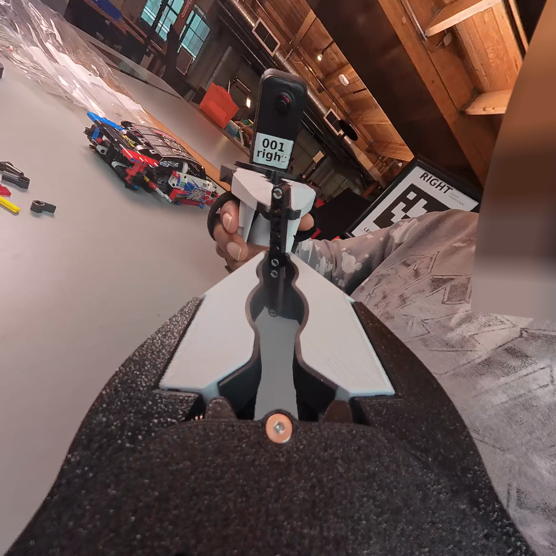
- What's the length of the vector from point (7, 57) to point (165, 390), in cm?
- 57.3 cm
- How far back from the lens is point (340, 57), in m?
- 4.752 m
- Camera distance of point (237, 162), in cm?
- 22.4 cm
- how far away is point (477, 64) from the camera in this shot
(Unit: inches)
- 117.7 in
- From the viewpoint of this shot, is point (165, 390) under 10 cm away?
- yes
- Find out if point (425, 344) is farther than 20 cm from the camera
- yes
